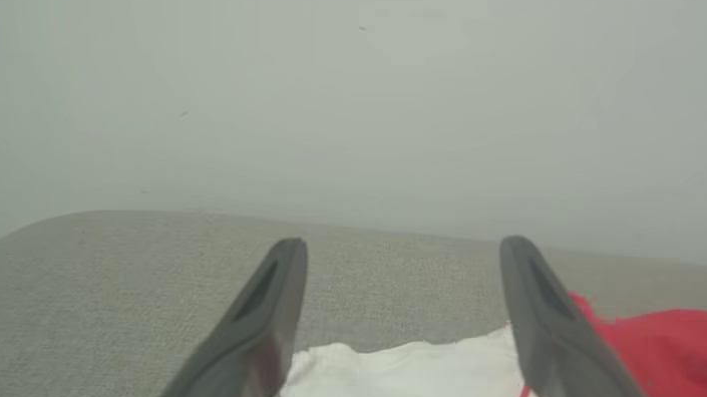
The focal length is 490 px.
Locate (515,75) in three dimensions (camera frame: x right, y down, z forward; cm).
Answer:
(17.8, -13.6, 52.9)

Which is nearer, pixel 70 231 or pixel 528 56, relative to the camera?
pixel 70 231

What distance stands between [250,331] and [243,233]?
0.378m

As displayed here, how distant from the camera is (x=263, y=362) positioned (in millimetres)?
79

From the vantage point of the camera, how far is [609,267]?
0.403 meters

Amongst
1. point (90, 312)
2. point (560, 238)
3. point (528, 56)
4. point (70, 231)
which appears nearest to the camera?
point (90, 312)

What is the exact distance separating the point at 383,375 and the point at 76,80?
52.8cm

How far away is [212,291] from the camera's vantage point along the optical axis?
358 mm

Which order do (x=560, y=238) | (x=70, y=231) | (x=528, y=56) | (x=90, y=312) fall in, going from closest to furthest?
(x=90, y=312)
(x=70, y=231)
(x=528, y=56)
(x=560, y=238)

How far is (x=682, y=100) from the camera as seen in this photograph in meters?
0.509

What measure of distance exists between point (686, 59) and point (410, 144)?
31.7 cm

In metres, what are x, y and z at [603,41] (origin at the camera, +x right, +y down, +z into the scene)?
(0.265, -0.169, 0.500)

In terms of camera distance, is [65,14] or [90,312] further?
[65,14]

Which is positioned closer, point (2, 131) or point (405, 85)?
point (405, 85)

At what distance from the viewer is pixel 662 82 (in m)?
0.506

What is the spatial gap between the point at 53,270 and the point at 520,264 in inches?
15.49

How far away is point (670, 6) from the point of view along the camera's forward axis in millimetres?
476

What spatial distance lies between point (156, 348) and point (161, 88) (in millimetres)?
378

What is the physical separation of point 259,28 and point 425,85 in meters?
0.189

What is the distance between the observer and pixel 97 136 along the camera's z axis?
639 millimetres

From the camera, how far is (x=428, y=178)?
590 mm

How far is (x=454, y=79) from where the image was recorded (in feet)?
1.774

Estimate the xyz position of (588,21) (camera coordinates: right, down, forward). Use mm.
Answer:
(246, -188, 495)
